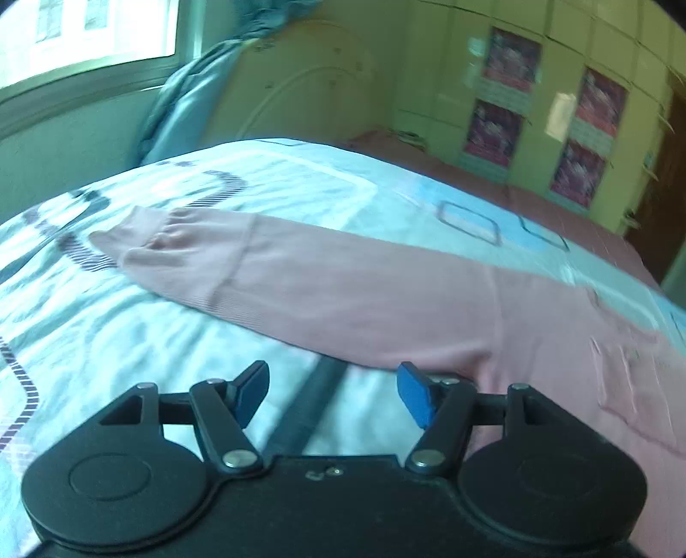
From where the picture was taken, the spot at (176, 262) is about 26 centimetres away.
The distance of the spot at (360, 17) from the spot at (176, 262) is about 159 centimetres.
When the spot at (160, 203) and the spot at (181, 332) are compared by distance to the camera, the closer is the spot at (181, 332).
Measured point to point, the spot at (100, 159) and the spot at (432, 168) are 159 centimetres apart.
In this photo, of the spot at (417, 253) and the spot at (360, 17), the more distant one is the spot at (360, 17).
